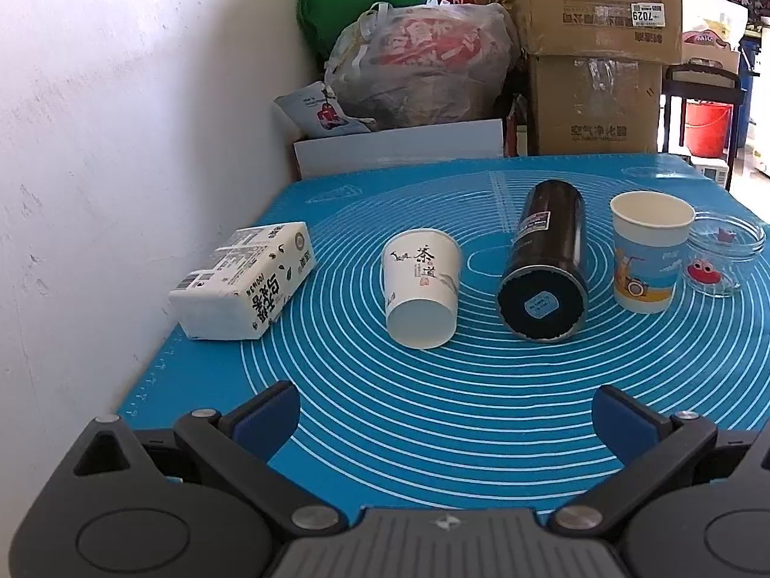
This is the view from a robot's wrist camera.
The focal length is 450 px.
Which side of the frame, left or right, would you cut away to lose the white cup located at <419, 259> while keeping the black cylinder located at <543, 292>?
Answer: Left
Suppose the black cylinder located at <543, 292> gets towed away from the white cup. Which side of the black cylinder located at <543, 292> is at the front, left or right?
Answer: Right
